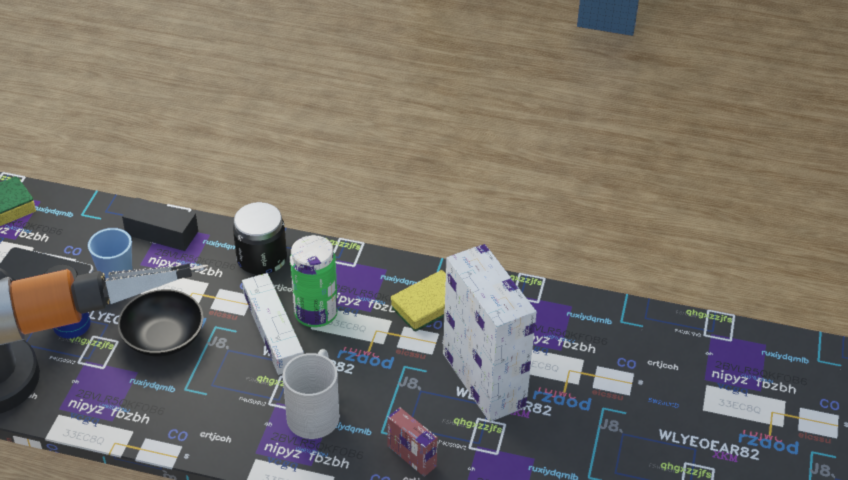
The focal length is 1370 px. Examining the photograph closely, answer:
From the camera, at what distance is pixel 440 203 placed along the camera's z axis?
140.26 inches

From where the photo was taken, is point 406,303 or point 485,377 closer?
point 485,377

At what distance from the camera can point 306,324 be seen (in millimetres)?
2228

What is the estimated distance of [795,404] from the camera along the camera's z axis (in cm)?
213.8

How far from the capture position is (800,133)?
3.779 meters

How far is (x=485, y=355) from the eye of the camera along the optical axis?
2.027 meters

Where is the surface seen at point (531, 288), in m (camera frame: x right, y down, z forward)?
(0.180, 0.081, 2.304)

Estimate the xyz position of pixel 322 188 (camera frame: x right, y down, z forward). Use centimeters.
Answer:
(-26.6, -13.5, 359.6)

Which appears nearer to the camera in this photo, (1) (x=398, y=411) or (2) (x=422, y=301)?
(1) (x=398, y=411)

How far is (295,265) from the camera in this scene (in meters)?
2.150

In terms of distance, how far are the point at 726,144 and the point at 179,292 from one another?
1.971 meters

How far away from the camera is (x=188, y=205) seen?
11.628 ft

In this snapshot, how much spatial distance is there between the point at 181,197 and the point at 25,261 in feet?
4.114

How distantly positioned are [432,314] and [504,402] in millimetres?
219

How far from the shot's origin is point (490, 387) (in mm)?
2051

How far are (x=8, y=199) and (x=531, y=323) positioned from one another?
0.987 meters

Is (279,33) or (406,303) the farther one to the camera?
(279,33)

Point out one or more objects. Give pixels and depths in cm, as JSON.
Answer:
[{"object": "bowl", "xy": [160, 322], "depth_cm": 223.4}]
